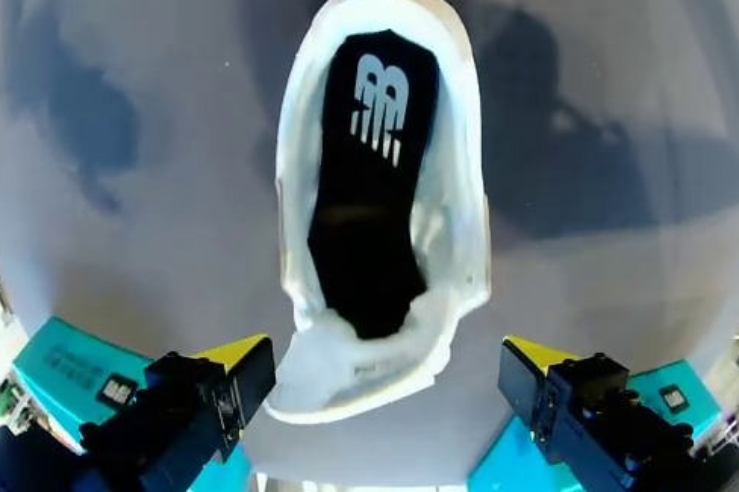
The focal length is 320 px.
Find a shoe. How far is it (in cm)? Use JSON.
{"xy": [379, 137], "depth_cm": 17.1}
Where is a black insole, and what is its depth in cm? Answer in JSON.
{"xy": [382, 77], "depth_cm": 15.7}
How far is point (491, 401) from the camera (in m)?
0.329
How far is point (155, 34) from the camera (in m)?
0.170
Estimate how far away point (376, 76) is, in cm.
15.7
